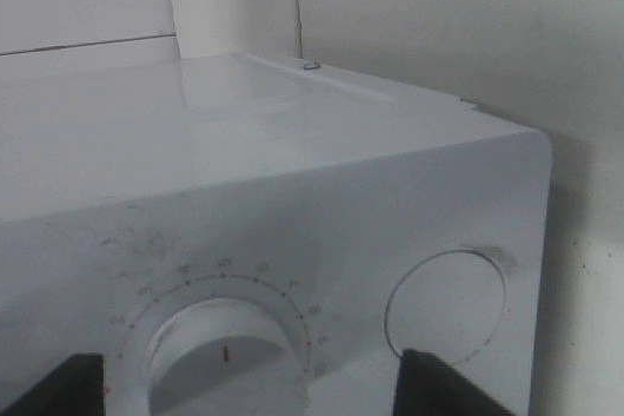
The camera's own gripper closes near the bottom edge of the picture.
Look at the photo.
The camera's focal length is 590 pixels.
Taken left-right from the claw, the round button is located 2.1 inches to the right.
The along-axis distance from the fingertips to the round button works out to 1.5 inches.
